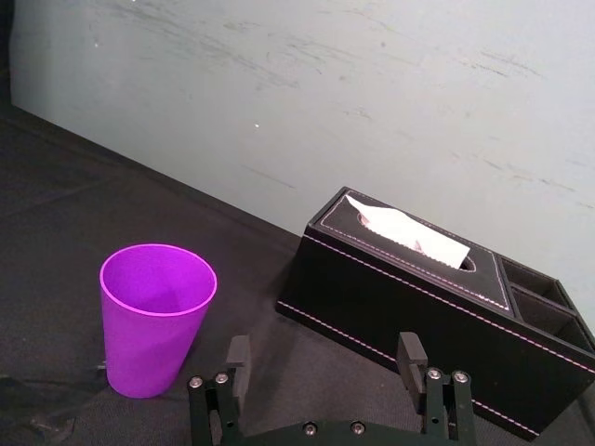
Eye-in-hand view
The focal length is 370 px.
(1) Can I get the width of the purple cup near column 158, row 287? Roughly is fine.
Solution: 0.05 m
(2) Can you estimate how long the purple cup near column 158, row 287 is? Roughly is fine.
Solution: 0.10 m
